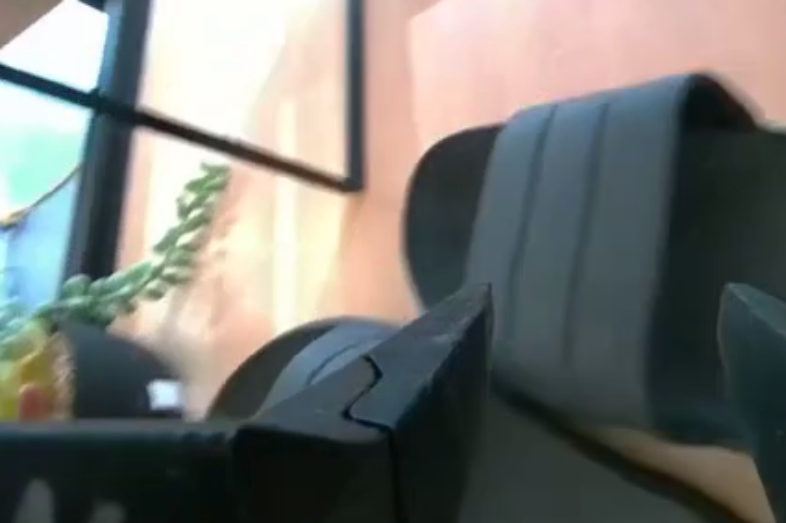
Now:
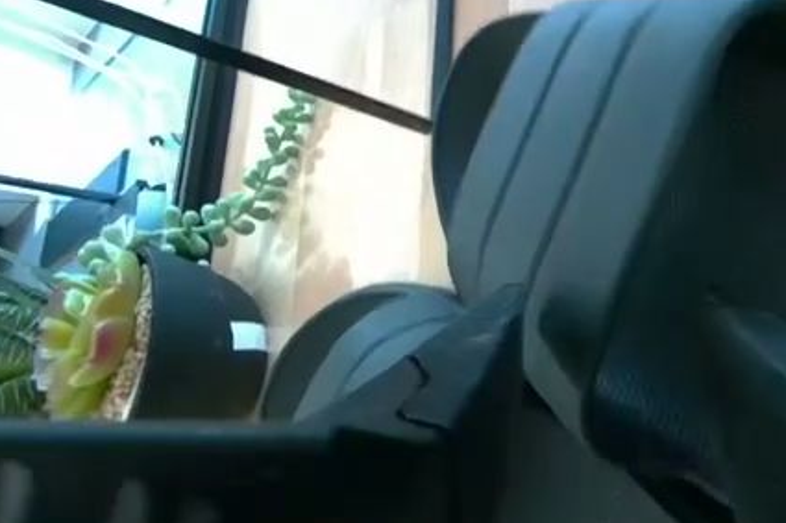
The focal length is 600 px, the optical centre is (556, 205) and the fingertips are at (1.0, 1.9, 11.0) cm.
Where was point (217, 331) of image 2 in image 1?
[139, 389]
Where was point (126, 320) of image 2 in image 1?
[46, 384]
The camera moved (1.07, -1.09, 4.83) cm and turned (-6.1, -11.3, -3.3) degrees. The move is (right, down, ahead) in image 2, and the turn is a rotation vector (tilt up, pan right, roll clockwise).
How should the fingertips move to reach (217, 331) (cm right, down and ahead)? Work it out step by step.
In image 1: (139, 389)
Lens distortion: small
Without the rotation = (139, 389) rotated by (6.1, 11.3, 3.3) degrees = (295, 288)
Shift in x = 295 − 217 = 78 px
Pixels from centre = 295 − 556 = -261 px
Depth = (focal length × move right − pixels from centre × move ahead) ÷ shift = (600 × 1.07 − (-261) × 4.83) ÷ 78 = (642 − (-1260.63)) ÷ 78 = 1902.63 ÷ 78 = 24.4 cm
Right of the camera ≈ -14.0 cm
Down from the camera ≈ 5.2 cm
Offset = (right, down, depth) − fingertips = (-14.0, 5.2, 24.4) − (1.0, 1.9, 11.0) = (-15.0, 3.3, 13.4) cm
Between the fingers? no
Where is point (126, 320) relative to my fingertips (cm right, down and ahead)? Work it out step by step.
In image 1: (46, 384)
Lens distortion: small
Without the rotation = (46, 384) rotated by (6.1, 11.3, 3.3) degrees = (224, 276)
Shift in x = 224 − 126 = 98 px
Pixels from centre = 224 − 556 = -332 px
Depth = (focal length × move right − pixels from centre × move ahead) ÷ shift = (600 × 1.07 − (-332) × 4.83) ÷ 98 = (642 − (-1603.56)) ÷ 98 = 2245.56 ÷ 98 = 22.9 cm
Right of the camera ≈ -16.7 cm
Down from the camera ≈ 4.5 cm
Offset = (right, down, depth) − fingertips = (-16.7, 4.5, 22.9) − (1.0, 1.9, 11.0) = (-17.7, 2.6, 11.9) cm
Between the fingers? no
